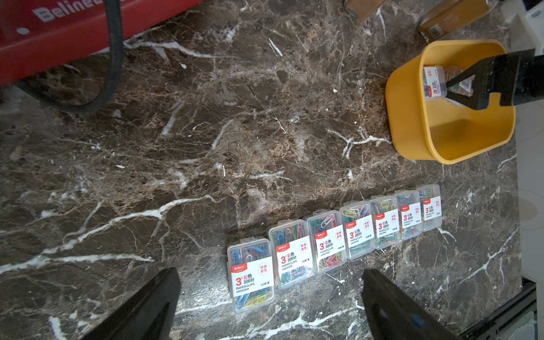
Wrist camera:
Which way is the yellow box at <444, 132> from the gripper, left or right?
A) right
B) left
A)
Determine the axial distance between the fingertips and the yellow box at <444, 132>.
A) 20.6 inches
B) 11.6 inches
B)
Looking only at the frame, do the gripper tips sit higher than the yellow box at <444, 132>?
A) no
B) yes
A)
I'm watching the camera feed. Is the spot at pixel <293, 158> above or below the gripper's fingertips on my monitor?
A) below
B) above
B)
